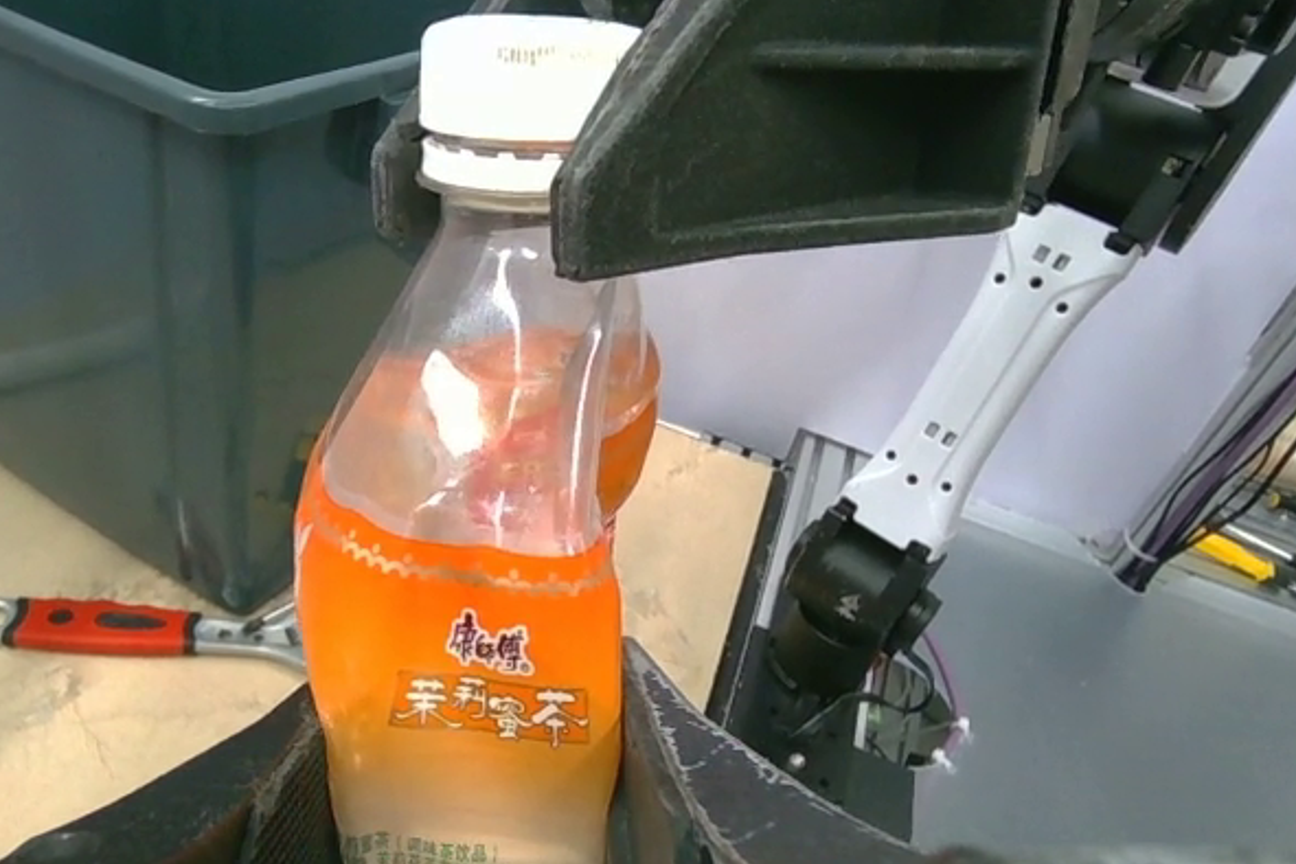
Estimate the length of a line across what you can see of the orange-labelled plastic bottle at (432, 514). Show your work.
Physical span ≈ 3.7 cm
Edges: (301, 503), (605, 529)
Span in the image = √((605 − 301)² + (529 − 503)²) = 305 px
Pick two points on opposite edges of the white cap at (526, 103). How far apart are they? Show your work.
Physical span ≈ 2.1 cm
Edges: (420, 97), (590, 108)
Span in the image = √((590 − 420)² + (108 − 97)²) = 170 px
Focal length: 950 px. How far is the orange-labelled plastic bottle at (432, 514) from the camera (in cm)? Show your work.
Depth = focal length × physical span / span in the image = 950 × 3.7 / 305 = 11.5 cm
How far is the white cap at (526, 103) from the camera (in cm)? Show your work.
Depth = focal length × physical span / span in the image = 950 × 2.1 / 170 = 11.7 cm
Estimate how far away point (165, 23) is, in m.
0.659
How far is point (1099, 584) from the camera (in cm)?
79.8
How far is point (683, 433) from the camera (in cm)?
86.1
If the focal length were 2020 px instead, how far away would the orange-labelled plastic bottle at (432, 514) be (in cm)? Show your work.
Depth = focal length × physical span / span in the image = 2020 × 3.7 / 305 = 24.5 cm
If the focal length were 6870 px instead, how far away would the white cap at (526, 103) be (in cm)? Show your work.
Depth = focal length × physical span / span in the image = 6870 × 2.1 / 170 = 84.9 cm
